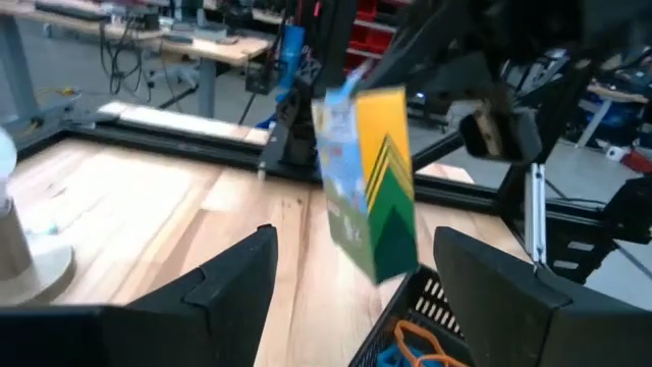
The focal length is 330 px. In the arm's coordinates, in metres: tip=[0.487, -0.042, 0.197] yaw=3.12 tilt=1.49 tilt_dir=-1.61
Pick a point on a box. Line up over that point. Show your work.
Box: pixel (369, 178)
Spot straight below the gripper: below the image
Offset right in the image ≈ 0.008 m
Offset up in the image ≈ 0.053 m
Image right, in the arm's axes = (cos(yaw), sin(yaw)) = (cos(3.12), sin(3.12)) = (-1.000, 0.022)
Image up, in the arm's axes = (-sin(yaw), cos(yaw)) = (-0.022, -1.000)
Move = offset right · image right + offset up · image up = 0.008 · (-1.000, 0.022) + 0.053 · (-0.022, -1.000) = (-0.009, -0.053) m
Goal = tip + move = (0.487, -0.042) + (-0.009, -0.053) = (0.478, -0.095) m
Length of the move = √((-0.009)² + (-0.053)²) = 0.054 m
Lined up before moving (within 0.02 m)? 0.054 ≥ 0.02, so no
